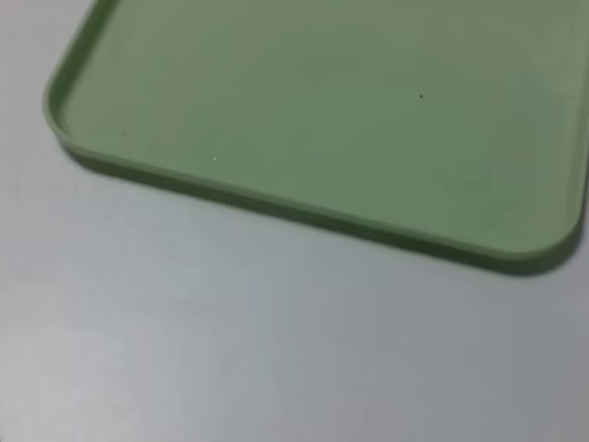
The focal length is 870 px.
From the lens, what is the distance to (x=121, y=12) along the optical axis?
48.2 centimetres

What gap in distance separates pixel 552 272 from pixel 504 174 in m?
0.054

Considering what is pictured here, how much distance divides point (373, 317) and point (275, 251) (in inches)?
2.18

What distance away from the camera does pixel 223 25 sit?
0.476 meters

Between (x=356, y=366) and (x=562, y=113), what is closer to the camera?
(x=356, y=366)

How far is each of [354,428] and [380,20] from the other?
0.226 metres

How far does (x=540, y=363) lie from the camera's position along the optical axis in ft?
1.234

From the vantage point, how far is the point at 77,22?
1.586 feet

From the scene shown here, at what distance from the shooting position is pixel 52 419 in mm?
367

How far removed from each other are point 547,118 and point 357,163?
0.329 feet

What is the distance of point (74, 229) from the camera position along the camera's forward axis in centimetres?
41.5

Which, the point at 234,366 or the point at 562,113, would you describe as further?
the point at 562,113

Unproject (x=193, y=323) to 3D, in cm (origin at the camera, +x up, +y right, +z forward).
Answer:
(-4.5, -4.4, 38.8)

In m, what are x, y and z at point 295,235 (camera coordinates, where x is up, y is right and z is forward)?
(-0.007, 0.001, 0.410)

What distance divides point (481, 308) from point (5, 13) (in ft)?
0.990

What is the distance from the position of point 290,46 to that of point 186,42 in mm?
55

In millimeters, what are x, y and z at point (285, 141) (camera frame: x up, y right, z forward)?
(39, -4, 435)

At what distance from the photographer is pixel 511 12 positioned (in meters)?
0.477

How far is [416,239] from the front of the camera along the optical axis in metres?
0.406

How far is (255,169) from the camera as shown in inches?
16.79
